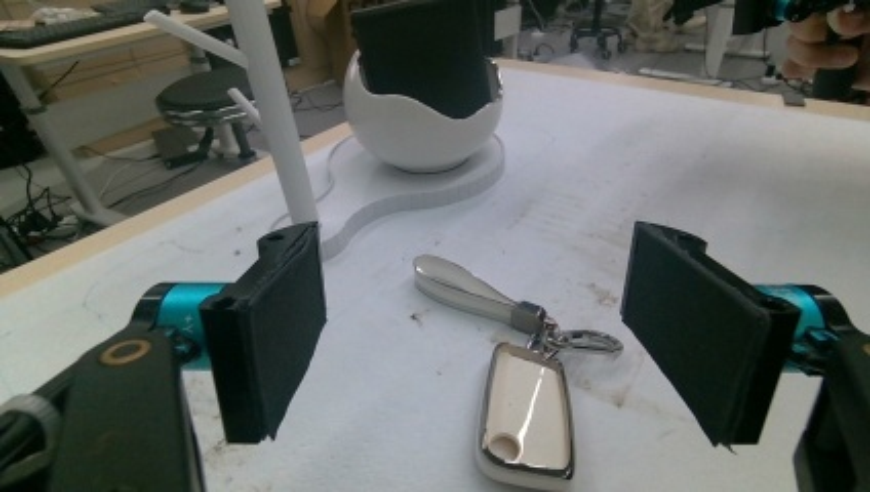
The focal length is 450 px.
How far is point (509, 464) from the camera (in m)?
0.181
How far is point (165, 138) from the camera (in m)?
2.087
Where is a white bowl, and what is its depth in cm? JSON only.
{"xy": [423, 142], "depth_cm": 34.5}
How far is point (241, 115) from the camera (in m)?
1.063
